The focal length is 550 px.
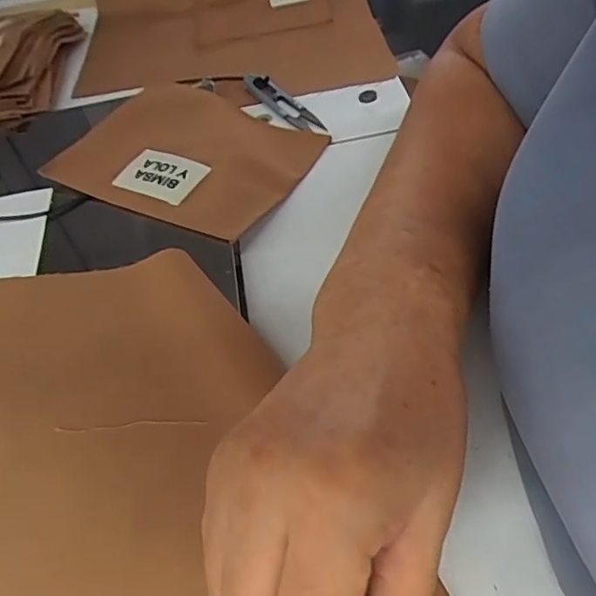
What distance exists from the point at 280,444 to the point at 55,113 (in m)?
0.417

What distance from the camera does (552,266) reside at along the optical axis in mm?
182

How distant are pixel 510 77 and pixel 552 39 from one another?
0.026 metres

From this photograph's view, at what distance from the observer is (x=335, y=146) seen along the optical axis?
41.5 centimetres

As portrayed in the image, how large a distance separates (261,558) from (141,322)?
0.573ft

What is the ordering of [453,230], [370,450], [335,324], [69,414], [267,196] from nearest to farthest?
1. [370,450]
2. [335,324]
3. [453,230]
4. [69,414]
5. [267,196]

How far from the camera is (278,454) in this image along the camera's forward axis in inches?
6.23

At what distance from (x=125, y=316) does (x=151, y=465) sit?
3.71 inches

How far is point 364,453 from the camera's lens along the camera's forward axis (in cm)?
15.5

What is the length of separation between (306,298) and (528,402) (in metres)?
0.169

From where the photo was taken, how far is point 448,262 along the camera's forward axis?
0.220 meters

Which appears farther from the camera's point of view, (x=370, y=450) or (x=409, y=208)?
(x=409, y=208)

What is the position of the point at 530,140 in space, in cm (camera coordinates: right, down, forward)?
(8.5, -5.8, 20.2)

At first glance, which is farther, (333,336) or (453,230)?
(453,230)

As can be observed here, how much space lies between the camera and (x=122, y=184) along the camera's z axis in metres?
0.381

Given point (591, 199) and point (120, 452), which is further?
point (120, 452)

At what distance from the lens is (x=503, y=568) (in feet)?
0.746

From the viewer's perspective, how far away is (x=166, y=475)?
244mm

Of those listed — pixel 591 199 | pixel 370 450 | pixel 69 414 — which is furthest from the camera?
pixel 69 414

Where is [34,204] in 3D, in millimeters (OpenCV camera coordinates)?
(-183, -65, 380)

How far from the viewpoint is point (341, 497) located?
14.6 cm

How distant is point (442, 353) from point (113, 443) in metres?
0.159

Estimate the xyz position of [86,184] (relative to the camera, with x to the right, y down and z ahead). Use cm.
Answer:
(-14.5, -7.8, 37.7)
